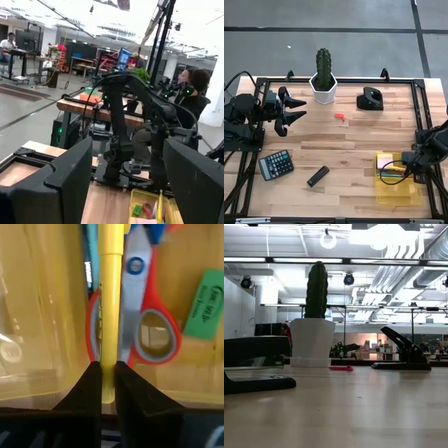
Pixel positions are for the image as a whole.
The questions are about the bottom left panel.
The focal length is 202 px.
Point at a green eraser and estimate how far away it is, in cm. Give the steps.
Position in the image: (209, 303)
Edges: (198, 338), (222, 270)
Size in the image = √((222 − 198)² + (338 − 270)²) = 72 px
Physical size ≈ 4.5 cm
Distance from the camera = focal length × physical size / size in the image = 202 × 4.5 / 72 = 12.6 cm
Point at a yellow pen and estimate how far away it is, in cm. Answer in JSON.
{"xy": [110, 281], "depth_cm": 8.8}
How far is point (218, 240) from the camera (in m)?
0.128
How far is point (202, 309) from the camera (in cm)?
13.3
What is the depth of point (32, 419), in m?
0.035
